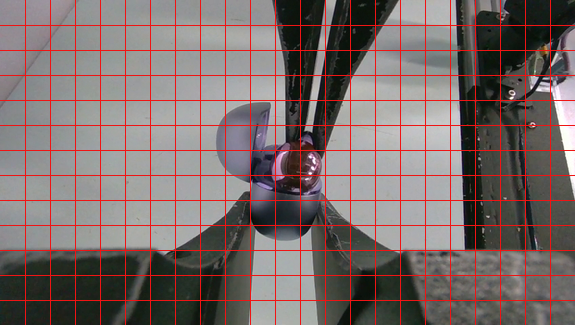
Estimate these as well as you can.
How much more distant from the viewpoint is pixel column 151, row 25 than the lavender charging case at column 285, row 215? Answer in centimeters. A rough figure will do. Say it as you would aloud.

forty-one centimetres

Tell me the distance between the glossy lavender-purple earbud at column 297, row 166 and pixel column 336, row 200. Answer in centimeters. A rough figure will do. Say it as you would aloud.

twenty-nine centimetres

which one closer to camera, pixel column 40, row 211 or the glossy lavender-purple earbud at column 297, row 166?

the glossy lavender-purple earbud at column 297, row 166

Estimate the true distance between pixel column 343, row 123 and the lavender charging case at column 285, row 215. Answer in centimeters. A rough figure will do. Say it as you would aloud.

thirty-five centimetres

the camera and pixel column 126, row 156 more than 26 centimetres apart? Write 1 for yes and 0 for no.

1

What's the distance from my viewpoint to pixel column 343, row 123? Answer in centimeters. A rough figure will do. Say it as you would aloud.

forty-four centimetres

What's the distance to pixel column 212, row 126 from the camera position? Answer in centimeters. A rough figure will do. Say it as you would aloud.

forty-four centimetres

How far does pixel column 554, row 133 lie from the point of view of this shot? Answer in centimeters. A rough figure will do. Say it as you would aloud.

forty-two centimetres

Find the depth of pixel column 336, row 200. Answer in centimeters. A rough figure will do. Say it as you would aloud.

thirty-nine centimetres

